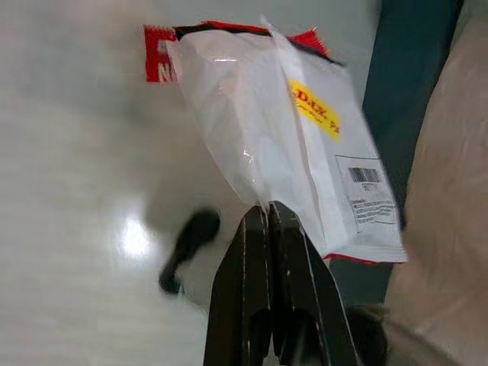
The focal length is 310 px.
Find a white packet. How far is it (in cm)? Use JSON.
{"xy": [277, 152], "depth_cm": 12.5}
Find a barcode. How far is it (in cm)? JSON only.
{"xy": [361, 174], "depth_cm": 16.6}
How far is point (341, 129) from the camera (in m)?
0.17
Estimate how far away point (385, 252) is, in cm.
16.0
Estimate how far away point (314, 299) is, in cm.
6.7
